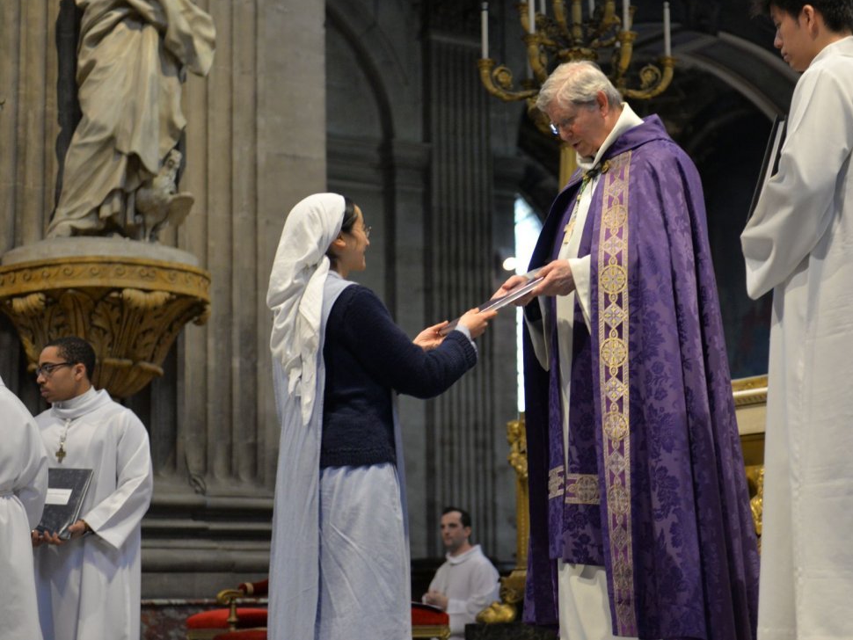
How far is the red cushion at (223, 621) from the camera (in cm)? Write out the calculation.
Edges: (186, 619), (266, 617)
Physical size ≈ 35.1 cm
Apparent size = √((266 - 186)² + (619 - 617)²) = 80 px
Focal length ≈ 1550 px
Depth = focal length × physical size / apparent size = 1550 × 35.1 / 80 = 680.1 cm
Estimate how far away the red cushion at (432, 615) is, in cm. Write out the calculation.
Edges: (411, 617), (448, 616)
Physical size ≈ 17.3 cm
Apparent size = √((448 - 411)² + (617 - 616)²) = 37 px
Depth = focal length × physical size / apparent size = 1550 × 17.3 / 37 = 724.7 cm
